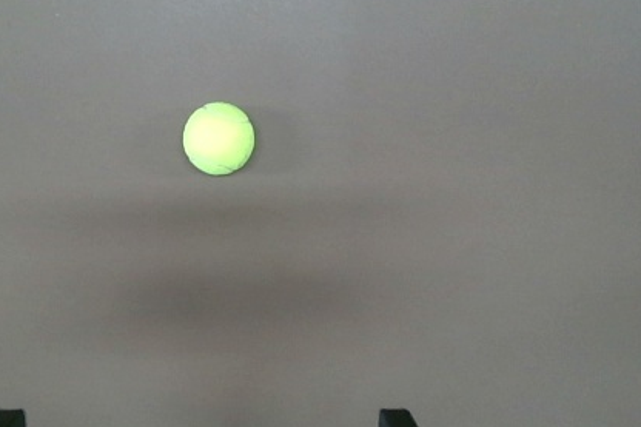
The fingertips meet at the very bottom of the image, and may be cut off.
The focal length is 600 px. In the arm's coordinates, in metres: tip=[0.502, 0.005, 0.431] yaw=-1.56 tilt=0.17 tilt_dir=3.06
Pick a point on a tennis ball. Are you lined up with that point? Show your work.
Tennis ball: pixel (218, 133)
Spot straight below the gripper: (236, 155)
Error right in the image ≈ -0.017 m
Error up in the image ≈ 0.021 m
Image right, in the arm's axes = (cos(yaw), sin(yaw)) = (cos(-1.56), sin(-1.56)) = (0.011, -1.000)
Image up, in the arm's axes = (-sin(yaw), cos(yaw)) = (1.000, 0.011)
Move = error right · image right + error up · image up = -0.017 · (0.011, -1.000) + 0.021 · (1.000, 0.011) = (0.021, 0.017) m
Goal = tip + move = (0.502, 0.005) + (0.021, 0.017) = (0.523, 0.022) m
Distance to move = √(0.021² + 0.017²) = 0.027 m
Lined up (within 0.02 m)? 0.027 ≥ 0.02, so no
